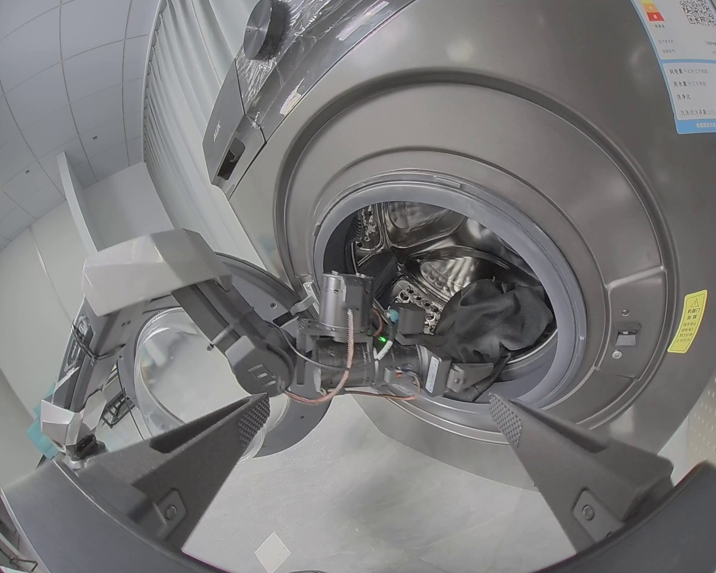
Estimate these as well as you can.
How much is the distance from the spot at x=514, y=233 to the spot at x=512, y=459?
1. 38.9 cm 2. 81.7 cm
Answer: 1
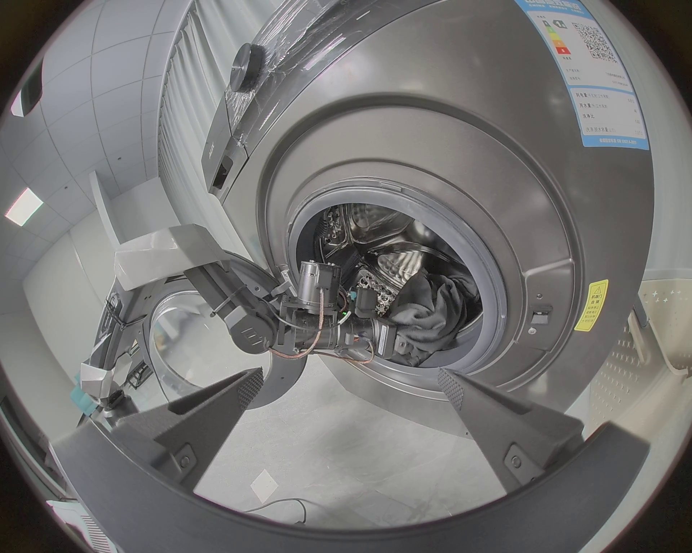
How much is the distance from the spot at x=410, y=225 to the spot at x=391, y=404?
1. 72.4 cm 2. 49.6 cm 3. 105.9 cm
Answer: 2
